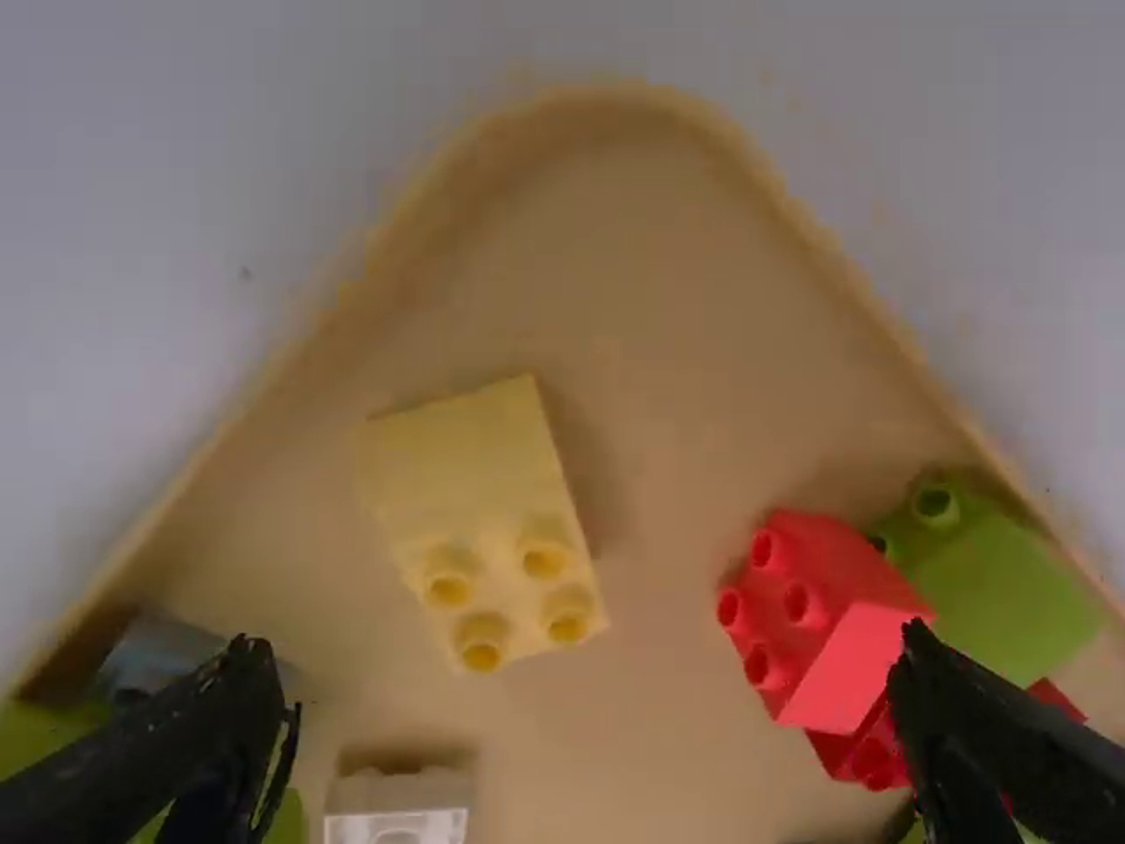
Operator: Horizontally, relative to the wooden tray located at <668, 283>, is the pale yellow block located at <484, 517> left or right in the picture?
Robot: left
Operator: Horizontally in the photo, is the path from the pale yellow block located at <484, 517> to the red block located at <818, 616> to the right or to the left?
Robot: right
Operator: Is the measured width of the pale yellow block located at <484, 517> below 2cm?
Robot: no
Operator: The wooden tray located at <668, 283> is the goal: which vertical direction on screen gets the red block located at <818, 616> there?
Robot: up
